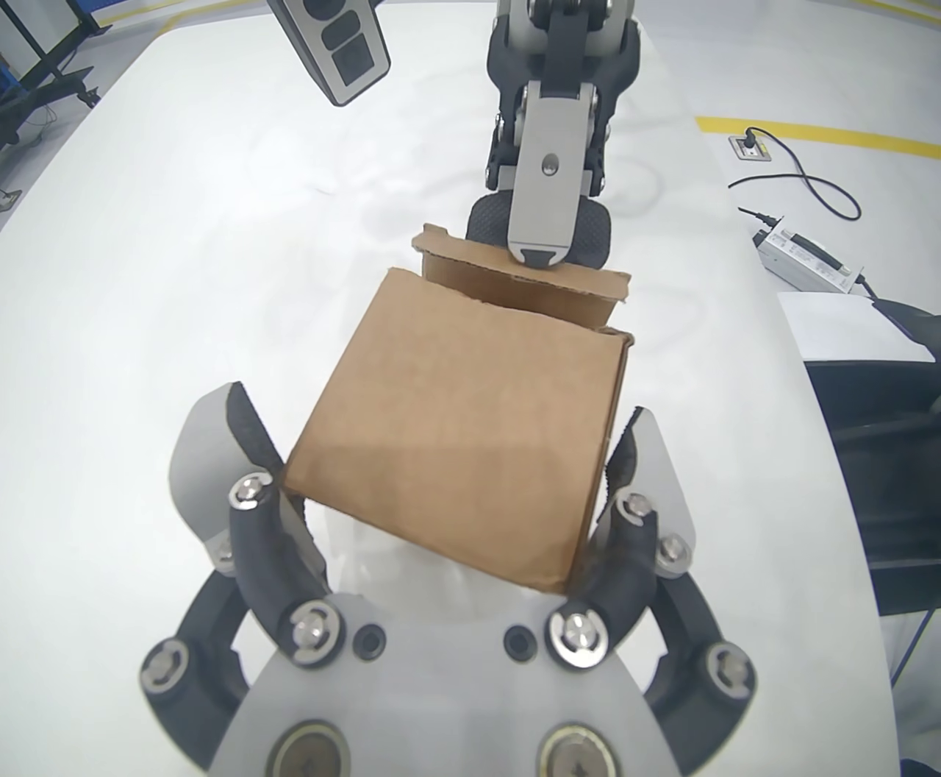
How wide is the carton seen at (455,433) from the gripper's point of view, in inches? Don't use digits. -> Three inches.
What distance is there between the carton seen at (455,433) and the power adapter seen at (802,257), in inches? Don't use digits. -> Forty-nine inches.
